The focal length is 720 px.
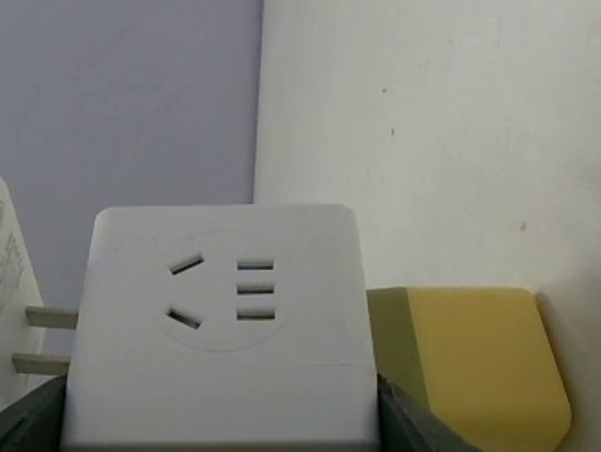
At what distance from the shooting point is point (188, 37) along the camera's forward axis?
0.78m

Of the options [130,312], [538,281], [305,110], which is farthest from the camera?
[305,110]

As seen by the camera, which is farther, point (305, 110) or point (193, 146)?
point (193, 146)

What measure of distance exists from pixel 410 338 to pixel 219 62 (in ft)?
2.20

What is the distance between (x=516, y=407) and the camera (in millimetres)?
154

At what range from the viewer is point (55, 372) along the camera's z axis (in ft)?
0.49

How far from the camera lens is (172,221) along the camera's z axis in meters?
0.15

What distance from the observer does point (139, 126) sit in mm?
796

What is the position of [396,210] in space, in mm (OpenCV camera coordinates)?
(37, -5, 286)

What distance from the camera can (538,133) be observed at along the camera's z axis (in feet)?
0.58

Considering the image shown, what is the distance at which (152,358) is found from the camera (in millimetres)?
130

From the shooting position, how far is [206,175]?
82.7 cm

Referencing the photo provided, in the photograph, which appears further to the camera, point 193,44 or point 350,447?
point 193,44

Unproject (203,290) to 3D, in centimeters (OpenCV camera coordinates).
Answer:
(-2.0, 1.3, 14.1)

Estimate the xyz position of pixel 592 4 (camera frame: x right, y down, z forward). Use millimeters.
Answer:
(61, -46, 159)

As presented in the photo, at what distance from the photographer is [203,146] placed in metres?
0.82

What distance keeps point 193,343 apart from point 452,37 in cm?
14.7

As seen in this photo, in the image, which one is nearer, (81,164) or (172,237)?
(172,237)

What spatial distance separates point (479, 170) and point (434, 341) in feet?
0.22

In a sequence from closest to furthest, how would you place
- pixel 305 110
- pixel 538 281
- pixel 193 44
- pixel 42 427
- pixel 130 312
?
pixel 42 427 < pixel 130 312 < pixel 538 281 < pixel 305 110 < pixel 193 44

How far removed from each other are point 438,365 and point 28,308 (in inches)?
3.58

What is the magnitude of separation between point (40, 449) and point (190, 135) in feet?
2.34

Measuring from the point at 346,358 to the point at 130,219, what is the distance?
5.6cm
